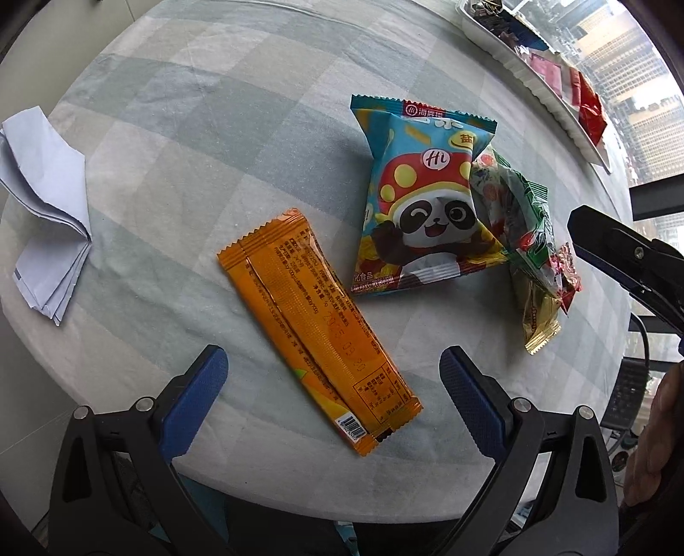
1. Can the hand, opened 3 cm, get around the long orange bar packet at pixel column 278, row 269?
no
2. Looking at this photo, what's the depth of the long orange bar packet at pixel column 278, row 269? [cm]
11.6 cm
